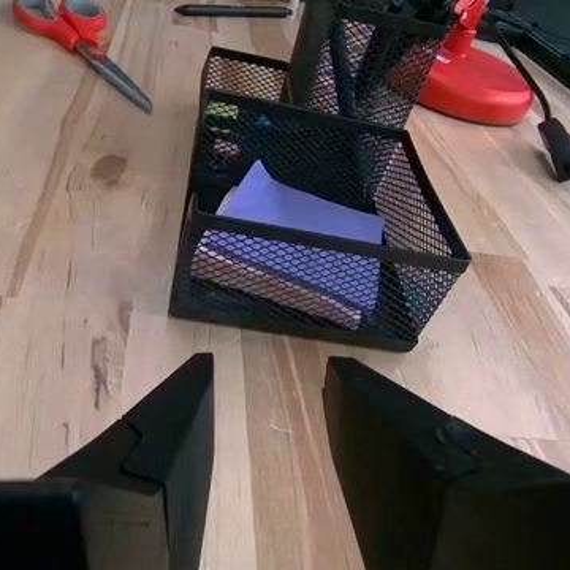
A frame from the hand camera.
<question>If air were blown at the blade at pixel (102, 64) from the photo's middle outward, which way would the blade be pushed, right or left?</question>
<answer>left</answer>
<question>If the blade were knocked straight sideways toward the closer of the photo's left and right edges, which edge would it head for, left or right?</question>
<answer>left</answer>
